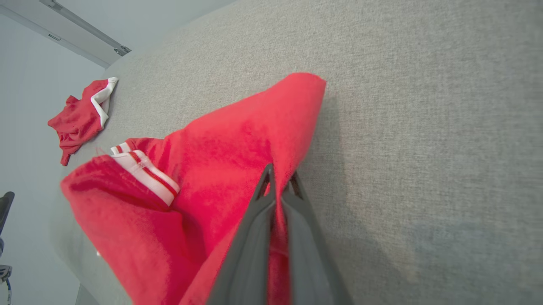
Input: which one closer to camera, the surface at column 141, row 199 or the surface at column 497, row 75?
Output: surface at column 497, row 75
Input: Depth comparison between the surface at column 164, row 192 and the surface at column 245, row 126: which is farther?
Output: surface at column 164, row 192
Input: Is the surface at column 99, row 95 farther from the camera than the surface at column 502, row 210? (yes/no)
Output: Yes
